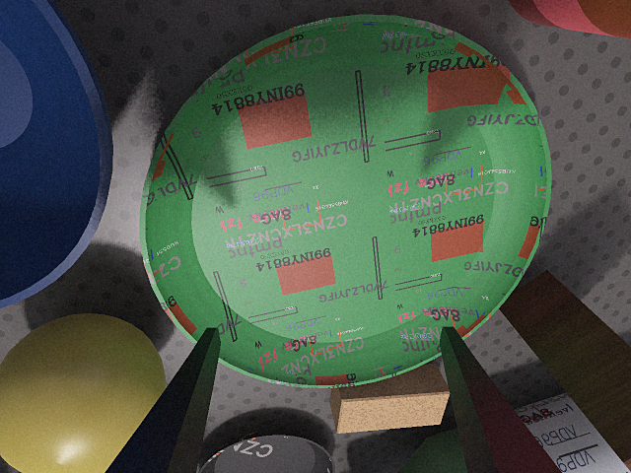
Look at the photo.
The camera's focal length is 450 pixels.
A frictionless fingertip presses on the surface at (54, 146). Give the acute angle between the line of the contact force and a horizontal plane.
45°
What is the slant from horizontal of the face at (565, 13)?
90°
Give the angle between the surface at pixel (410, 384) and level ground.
90°
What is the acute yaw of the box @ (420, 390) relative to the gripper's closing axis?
6°
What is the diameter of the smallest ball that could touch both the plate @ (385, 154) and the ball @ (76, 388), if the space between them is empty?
0.01 m
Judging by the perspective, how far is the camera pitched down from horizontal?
59°
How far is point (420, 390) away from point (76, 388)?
0.14 m
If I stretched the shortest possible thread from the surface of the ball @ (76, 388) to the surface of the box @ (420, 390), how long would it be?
0.08 m
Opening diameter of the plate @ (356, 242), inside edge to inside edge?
0.15 m
